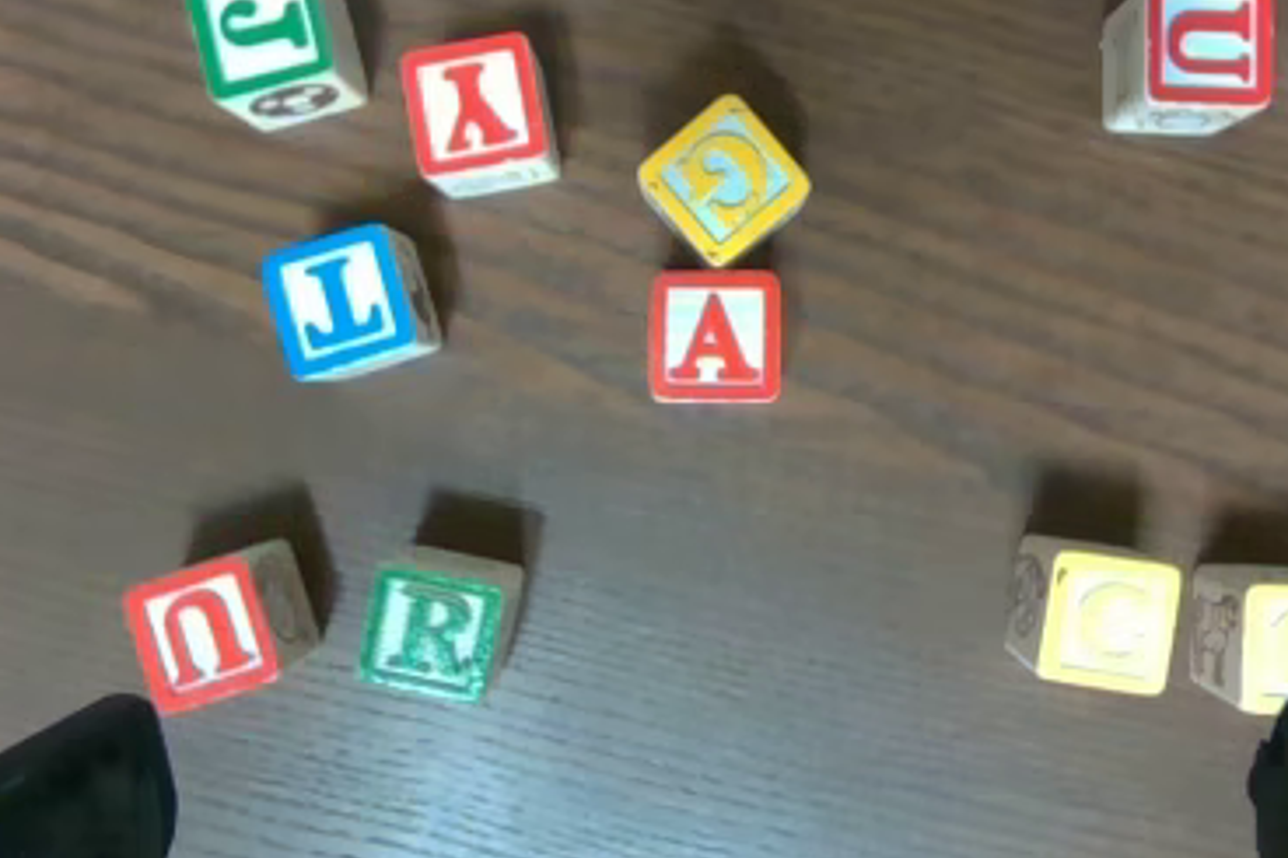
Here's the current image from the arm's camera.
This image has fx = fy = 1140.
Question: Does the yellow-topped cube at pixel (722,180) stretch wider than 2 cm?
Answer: yep

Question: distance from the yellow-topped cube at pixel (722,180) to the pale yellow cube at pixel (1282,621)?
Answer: about 16.4 cm

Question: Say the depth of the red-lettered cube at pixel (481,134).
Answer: about 26.3 cm

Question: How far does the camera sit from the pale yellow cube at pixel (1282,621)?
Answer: about 26.1 cm

